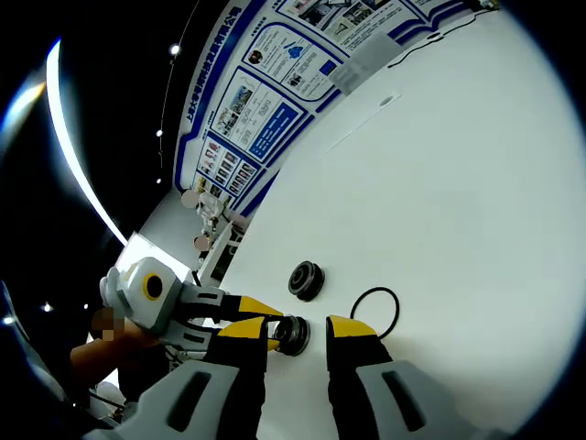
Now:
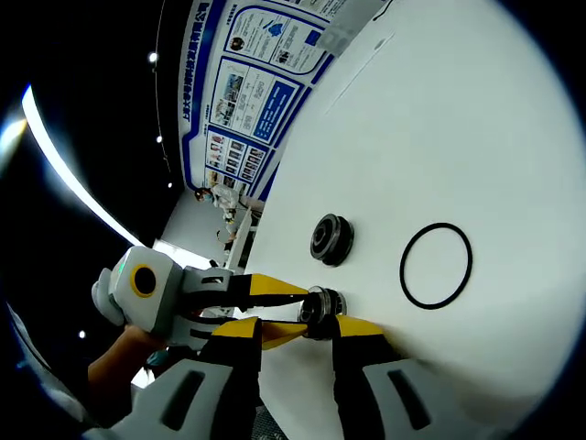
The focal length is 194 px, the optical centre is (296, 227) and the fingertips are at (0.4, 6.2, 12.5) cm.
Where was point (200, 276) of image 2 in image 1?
[197, 291]
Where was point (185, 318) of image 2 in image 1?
[179, 323]
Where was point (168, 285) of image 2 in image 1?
[170, 294]
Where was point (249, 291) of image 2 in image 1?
[238, 308]
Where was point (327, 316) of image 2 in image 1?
[295, 338]
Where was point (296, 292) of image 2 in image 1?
[274, 314]
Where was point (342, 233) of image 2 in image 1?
[316, 277]
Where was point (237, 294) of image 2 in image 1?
[228, 309]
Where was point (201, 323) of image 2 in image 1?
[193, 329]
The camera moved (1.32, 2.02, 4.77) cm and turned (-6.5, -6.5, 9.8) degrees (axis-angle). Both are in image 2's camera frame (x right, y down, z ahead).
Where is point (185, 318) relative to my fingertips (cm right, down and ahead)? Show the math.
Same point in image 1: (179, 323)
Lens distortion: large, but it has little effect on this depth
Without the rotation = (179, 323) rotated by (6.5, 6.5, -9.8) degrees = (226, 307)
Shift in x = 226 - 185 = 41 px
Pixels from centre = 226 - 296 = -70 px
Depth = (focal length · move right - pixels from centre · move ahead) / shift = (194 · 1.32 - (-70) · 4.77) / 41 = (256.08 - (-333.9)) / 41 = 589.98 / 41 = 14.4 cm
Right of the camera ≈ -10.3 cm
Down from the camera ≈ 8.5 cm
From the fingertips = (right, down, depth) - fingertips = (-10.3, 8.5, 14.4) - (0.4, 6.2, 12.5) = (-10.7, 2.3, 1.9) cm
If I closed now, would that point be between the fingertips? no
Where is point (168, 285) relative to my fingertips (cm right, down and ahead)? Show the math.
Same point in image 1: (170, 294)
Lens distortion: large, but it has little effect on this depth
Without the rotation = (170, 294) rotated by (6.5, 6.5, -9.8) degrees = (213, 284)
Shift in x = 213 - 168 = 45 px
Pixels from centre = 213 - 296 = -83 px
Depth = (focal length · move right - pixels from centre · move ahead) / shift = (194 · 1.32 - (-83) · 4.77) / 45 = (256.08 - (-395.91)) / 45 = 651.99 / 45 = 14.5 cm
Right of the camera ≈ -11.8 cm
Down from the camera ≈ 5.4 cm
From the fingertips = (right, down, depth) - fingertips = (-11.8, 5.4, 14.5) - (0.4, 6.2, 12.5) = (-12.2, -0.8, 2.0) cm
If I closed now, would that point be between the fingertips? no
